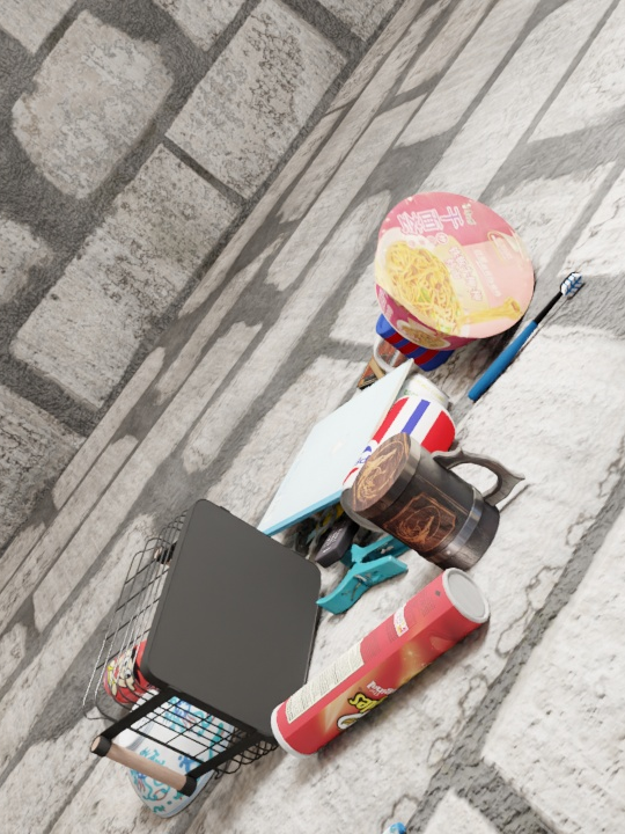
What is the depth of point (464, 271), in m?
1.115
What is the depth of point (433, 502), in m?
0.870
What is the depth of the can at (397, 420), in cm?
103.9
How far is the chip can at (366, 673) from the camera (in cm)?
87.6
